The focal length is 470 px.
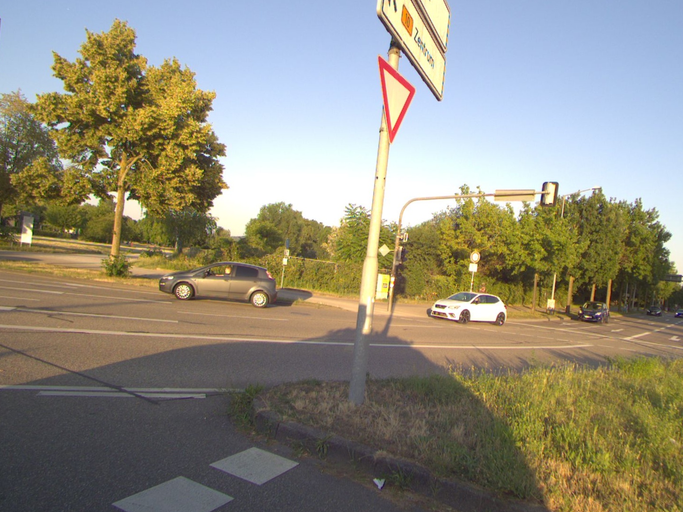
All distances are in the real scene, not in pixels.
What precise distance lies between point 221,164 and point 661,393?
20.5 metres

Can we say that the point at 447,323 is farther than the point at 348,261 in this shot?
No

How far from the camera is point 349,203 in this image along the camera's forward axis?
33.3 meters

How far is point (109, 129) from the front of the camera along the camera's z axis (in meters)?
19.5

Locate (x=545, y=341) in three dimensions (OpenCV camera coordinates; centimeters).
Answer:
(732, 295, 1597)

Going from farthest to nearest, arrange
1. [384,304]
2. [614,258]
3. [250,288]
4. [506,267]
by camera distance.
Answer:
[614,258]
[506,267]
[384,304]
[250,288]

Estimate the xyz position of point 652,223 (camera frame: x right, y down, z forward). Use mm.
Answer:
(37102, -3815, 52617)

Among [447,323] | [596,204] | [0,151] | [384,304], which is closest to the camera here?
[447,323]

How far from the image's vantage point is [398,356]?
30.5 ft

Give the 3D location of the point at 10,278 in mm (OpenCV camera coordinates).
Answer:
(-11259, 770, 17082)

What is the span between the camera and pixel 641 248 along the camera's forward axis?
50037mm

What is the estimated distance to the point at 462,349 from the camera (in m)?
11.6

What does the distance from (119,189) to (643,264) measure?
5429cm

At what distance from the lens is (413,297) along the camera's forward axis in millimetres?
33431

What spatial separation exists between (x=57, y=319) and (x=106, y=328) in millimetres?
1267

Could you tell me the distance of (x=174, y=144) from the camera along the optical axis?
19822mm

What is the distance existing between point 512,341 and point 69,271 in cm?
1869

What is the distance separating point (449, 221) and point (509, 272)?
9704 mm

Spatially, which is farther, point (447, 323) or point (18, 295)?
point (447, 323)

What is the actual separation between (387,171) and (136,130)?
16.3 m

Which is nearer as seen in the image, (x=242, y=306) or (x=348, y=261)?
(x=242, y=306)

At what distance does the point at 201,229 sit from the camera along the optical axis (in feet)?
165

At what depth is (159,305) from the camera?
1421 centimetres
